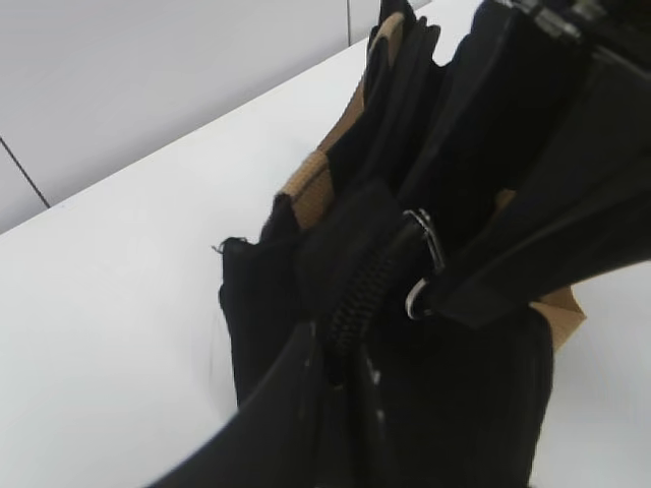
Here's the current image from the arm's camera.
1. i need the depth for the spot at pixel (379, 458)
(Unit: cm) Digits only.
6.7
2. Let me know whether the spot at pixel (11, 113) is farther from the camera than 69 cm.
no
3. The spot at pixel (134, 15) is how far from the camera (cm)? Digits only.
42.6
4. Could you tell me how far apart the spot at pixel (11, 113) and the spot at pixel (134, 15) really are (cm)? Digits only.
12.9
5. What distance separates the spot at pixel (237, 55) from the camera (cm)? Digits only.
51.4
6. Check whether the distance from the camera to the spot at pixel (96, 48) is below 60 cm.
yes
